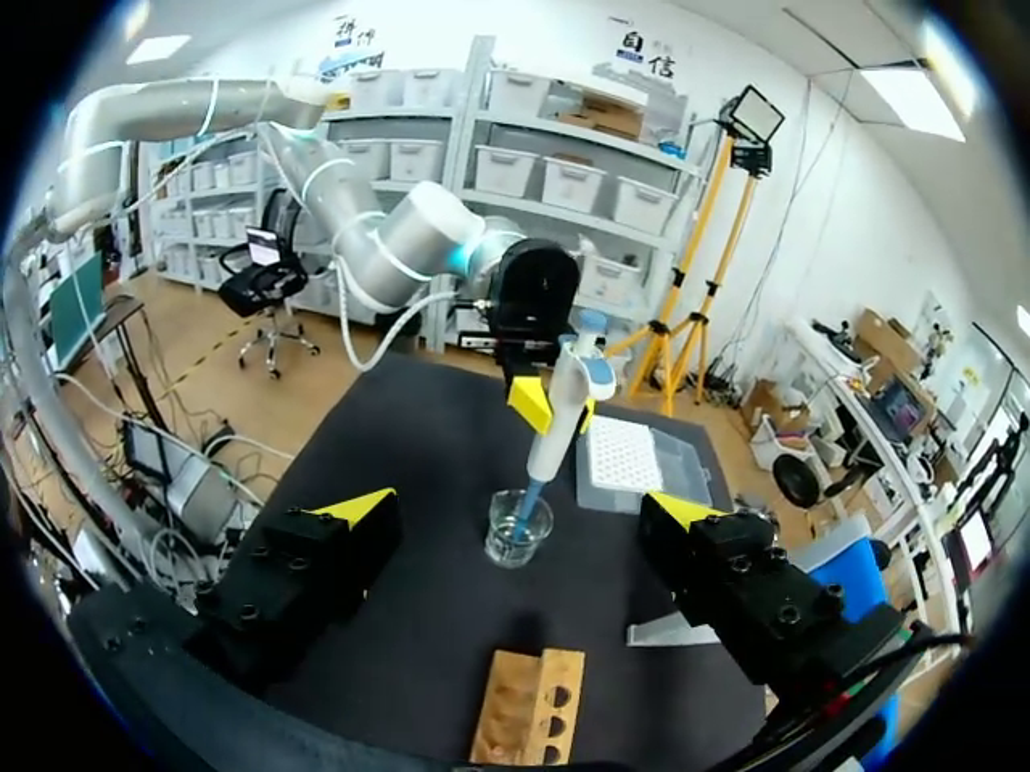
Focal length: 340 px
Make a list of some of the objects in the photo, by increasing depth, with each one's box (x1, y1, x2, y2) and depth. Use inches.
white storage bin: [489, 69, 550, 117], 45.5 in
black office chair: [217, 243, 320, 380], 48.3 in
metal shelf: [476, 111, 700, 177], 48.4 in
computer monitor: [246, 227, 282, 265], 50.6 in
white storage bin: [389, 140, 443, 182], 54.6 in
white storage bin: [475, 145, 539, 198], 54.6 in
white storage bin: [613, 177, 676, 235], 54.8 in
white storage bin: [340, 138, 389, 180], 54.8 in
white storage bin: [542, 158, 607, 214], 54.8 in
metal shelf: [460, 188, 670, 249], 58.1 in
white storage bin: [579, 256, 642, 307], 64.0 in
yellow tripod: [605, 137, 734, 415], 65.3 in
cardboard box: [740, 380, 810, 436], 75.6 in

